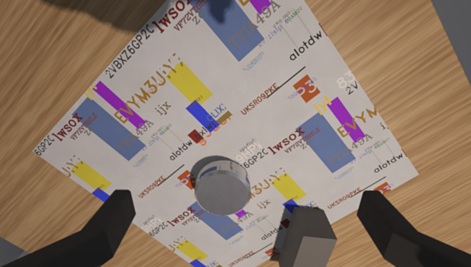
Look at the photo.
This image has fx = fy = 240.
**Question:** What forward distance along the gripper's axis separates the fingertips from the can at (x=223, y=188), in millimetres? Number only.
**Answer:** 194

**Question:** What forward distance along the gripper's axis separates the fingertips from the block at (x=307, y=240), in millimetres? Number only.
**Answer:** 167

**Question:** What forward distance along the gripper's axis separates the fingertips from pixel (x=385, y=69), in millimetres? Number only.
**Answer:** 230

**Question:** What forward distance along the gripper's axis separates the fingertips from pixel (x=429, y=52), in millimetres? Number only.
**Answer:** 230

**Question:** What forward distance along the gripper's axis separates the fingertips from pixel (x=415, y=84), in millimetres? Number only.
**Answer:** 230

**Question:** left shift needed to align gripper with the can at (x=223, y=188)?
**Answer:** yes

